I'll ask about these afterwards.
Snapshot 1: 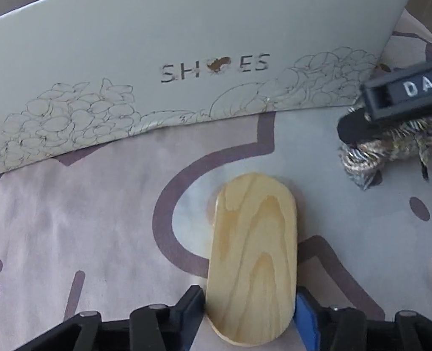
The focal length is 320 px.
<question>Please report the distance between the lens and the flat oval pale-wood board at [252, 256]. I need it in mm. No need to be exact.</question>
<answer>144 millimetres</answer>
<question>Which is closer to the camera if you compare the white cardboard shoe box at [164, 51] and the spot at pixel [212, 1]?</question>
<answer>the spot at pixel [212, 1]</answer>
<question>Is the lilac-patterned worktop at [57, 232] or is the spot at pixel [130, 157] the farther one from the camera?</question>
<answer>the spot at pixel [130, 157]</answer>
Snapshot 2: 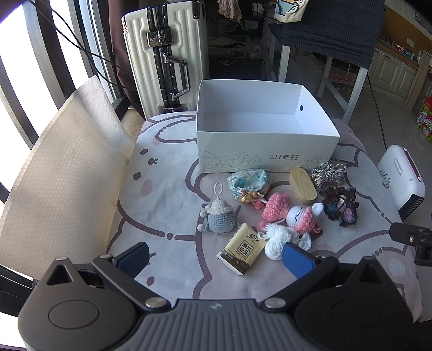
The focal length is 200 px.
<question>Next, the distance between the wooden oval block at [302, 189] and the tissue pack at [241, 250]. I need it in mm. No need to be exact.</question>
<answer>189 millimetres</answer>
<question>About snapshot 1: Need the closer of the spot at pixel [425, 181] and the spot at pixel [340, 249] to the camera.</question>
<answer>the spot at pixel [340, 249]</answer>
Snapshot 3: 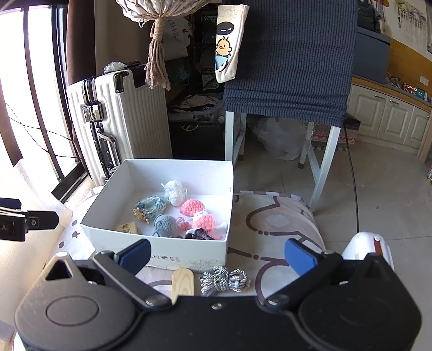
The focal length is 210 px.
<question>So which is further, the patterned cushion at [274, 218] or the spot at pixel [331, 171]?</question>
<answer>the spot at pixel [331, 171]</answer>
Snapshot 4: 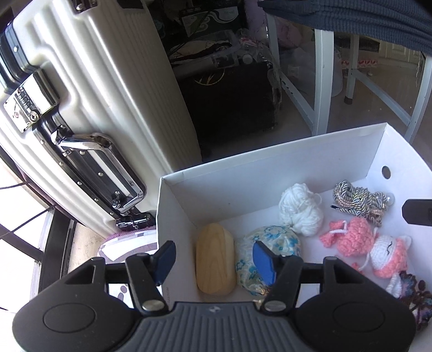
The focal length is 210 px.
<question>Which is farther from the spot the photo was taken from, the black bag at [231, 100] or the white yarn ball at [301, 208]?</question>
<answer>the black bag</answer>
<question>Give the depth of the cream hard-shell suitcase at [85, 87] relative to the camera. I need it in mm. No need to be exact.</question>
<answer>159 millimetres</answer>
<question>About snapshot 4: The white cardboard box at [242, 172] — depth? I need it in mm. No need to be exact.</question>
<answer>215 millimetres</answer>
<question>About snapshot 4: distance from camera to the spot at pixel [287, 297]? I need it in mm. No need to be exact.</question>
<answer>59 millimetres</answer>
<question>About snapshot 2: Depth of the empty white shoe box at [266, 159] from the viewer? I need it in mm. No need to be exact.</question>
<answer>411 millimetres</answer>
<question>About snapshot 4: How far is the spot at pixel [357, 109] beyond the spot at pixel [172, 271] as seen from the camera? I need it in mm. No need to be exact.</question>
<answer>505 millimetres</answer>
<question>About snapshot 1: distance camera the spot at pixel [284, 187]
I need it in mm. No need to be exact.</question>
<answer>163 millimetres</answer>
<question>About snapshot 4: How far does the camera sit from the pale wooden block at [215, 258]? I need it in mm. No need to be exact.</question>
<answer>228 millimetres</answer>
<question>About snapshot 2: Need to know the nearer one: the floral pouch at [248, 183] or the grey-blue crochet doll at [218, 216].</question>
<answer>the grey-blue crochet doll</answer>
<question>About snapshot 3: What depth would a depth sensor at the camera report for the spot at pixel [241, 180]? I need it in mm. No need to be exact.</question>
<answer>956 millimetres</answer>
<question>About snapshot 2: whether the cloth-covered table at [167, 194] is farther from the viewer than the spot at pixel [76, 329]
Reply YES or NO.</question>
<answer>YES</answer>
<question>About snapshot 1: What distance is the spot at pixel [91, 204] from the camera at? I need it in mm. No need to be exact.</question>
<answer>185 millimetres</answer>
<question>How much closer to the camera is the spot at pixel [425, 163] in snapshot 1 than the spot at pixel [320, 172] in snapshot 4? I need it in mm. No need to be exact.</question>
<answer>40 millimetres</answer>
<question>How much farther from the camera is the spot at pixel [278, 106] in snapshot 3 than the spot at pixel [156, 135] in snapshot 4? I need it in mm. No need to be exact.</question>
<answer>322 millimetres</answer>
